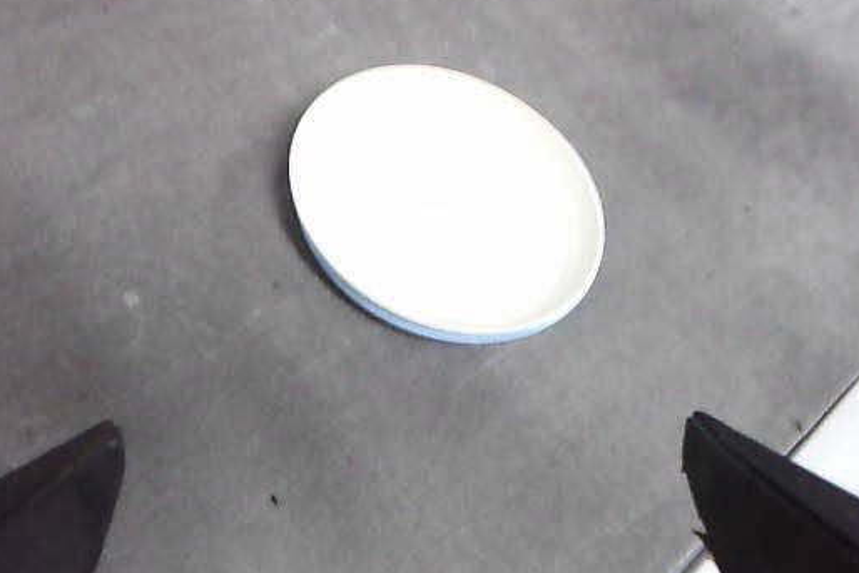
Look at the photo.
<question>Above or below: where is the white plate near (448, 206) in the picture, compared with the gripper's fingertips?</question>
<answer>above</answer>
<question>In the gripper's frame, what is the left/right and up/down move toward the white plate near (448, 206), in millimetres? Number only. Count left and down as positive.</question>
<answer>-26, 70</answer>
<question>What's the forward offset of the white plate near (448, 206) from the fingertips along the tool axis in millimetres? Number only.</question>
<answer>367</answer>
